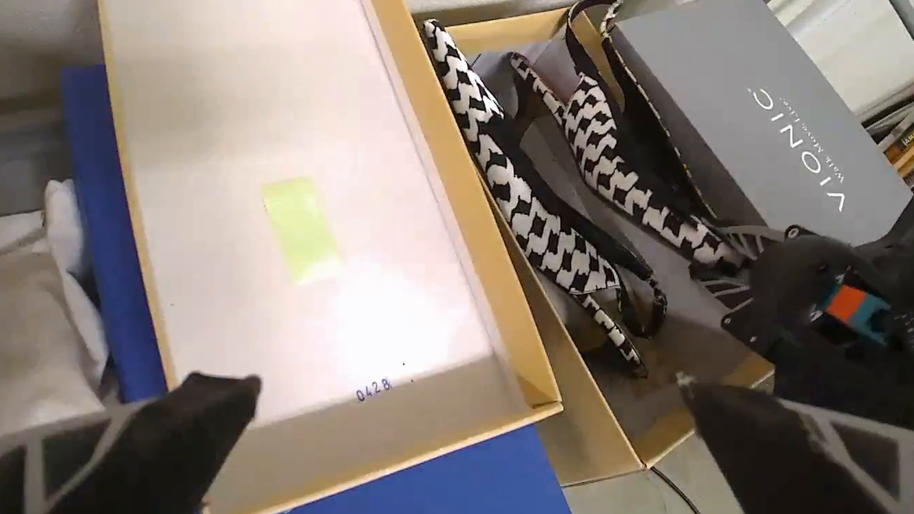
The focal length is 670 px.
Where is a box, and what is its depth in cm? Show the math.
Position in the image: (324, 254)
Opposite edges: (135, 232), (463, 142)
Span in pixels = √((463 − 135)² + (232 − 142)²) = 340 px
Actual span ≈ 15.7 cm
Distance = focal length × actual span / span in pixels = 670 × 15.7 / 340 = 30.9 cm
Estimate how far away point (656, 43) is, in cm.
46.0
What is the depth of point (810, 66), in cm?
52.4
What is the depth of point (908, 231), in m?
0.25
